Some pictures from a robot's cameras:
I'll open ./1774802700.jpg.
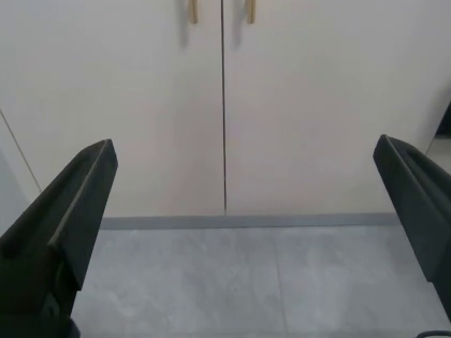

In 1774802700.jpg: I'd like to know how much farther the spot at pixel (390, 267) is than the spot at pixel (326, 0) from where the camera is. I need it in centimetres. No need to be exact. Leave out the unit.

37

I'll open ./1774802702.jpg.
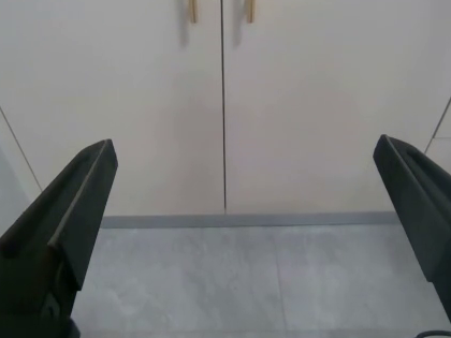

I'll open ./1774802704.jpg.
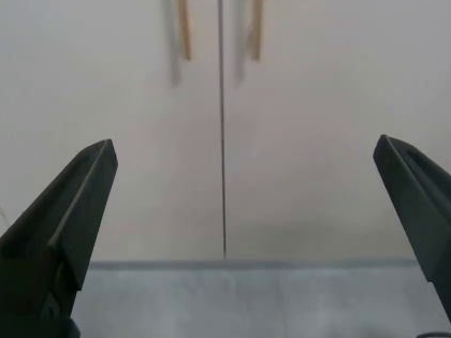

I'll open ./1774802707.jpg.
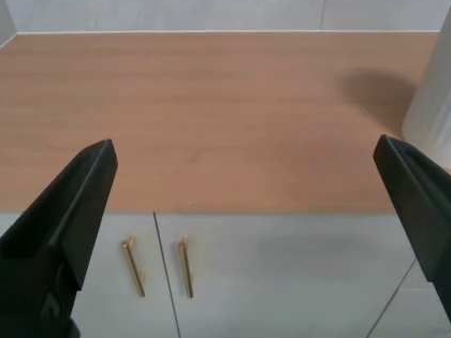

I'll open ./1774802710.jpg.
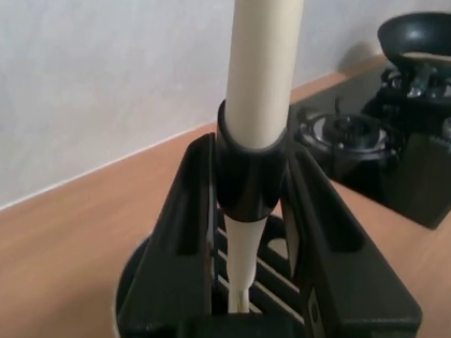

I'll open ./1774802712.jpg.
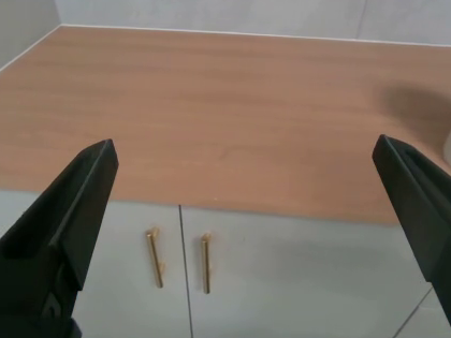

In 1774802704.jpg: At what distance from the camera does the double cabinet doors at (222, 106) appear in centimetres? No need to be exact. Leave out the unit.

48

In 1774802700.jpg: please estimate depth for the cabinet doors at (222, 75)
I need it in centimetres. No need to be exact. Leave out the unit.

59

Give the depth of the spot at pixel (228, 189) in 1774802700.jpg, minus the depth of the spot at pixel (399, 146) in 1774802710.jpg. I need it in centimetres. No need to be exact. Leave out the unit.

12

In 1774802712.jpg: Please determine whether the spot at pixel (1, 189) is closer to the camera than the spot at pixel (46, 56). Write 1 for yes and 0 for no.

1

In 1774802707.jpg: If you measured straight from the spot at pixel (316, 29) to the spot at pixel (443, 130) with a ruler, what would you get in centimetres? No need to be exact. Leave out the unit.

53

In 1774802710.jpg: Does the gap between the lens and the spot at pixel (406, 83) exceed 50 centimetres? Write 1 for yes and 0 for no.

1

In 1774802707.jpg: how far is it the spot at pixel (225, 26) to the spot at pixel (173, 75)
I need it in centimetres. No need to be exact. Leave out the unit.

27

